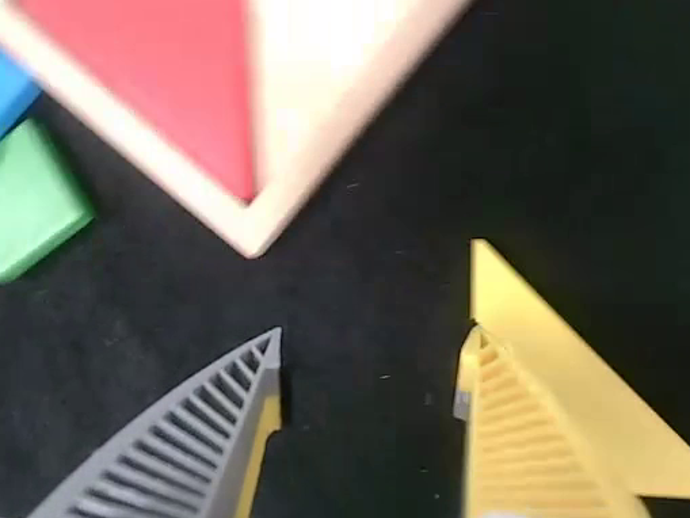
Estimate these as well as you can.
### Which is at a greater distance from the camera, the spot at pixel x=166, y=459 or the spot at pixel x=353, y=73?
the spot at pixel x=353, y=73

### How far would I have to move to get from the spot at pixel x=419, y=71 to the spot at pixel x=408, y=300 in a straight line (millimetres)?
66mm

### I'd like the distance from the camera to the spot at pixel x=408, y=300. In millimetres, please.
181mm

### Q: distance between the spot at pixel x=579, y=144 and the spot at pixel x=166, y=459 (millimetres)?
137mm

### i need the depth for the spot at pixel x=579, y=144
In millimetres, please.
174mm

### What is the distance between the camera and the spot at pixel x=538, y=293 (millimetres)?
177mm

